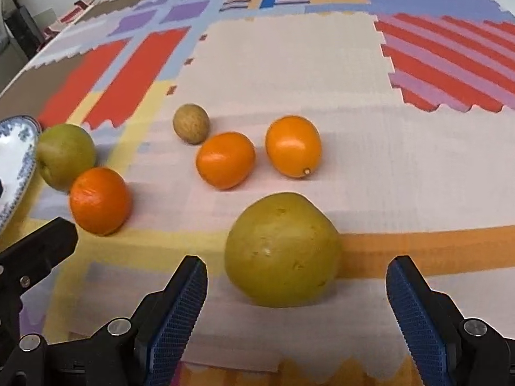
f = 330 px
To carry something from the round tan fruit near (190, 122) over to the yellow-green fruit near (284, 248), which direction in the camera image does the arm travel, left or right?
right
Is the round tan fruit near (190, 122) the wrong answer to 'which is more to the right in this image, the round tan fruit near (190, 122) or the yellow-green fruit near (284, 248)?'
yes
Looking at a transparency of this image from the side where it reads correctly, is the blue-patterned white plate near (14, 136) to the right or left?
left
